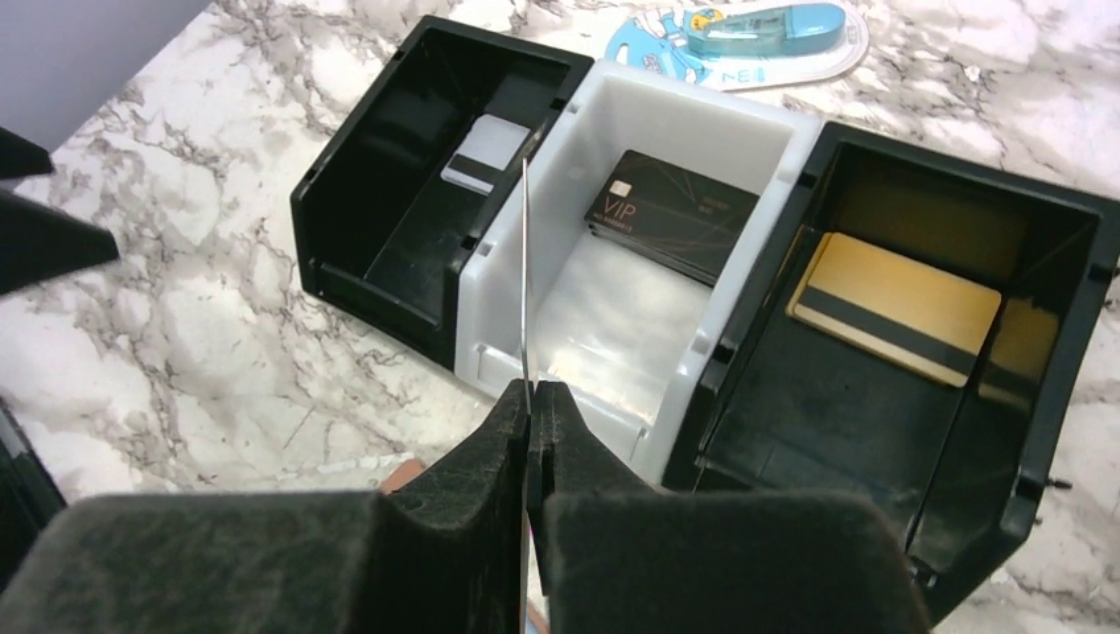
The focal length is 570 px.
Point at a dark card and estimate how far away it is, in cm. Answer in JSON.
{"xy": [674, 211], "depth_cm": 32.5}
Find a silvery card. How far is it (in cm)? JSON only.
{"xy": [484, 152], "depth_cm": 38.6}
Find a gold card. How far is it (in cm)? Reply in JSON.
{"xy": [896, 307], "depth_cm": 29.2}
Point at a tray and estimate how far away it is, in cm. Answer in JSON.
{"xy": [700, 95], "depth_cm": 28.0}
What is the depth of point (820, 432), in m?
0.285
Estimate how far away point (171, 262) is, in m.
0.425
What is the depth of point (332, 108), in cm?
44.5
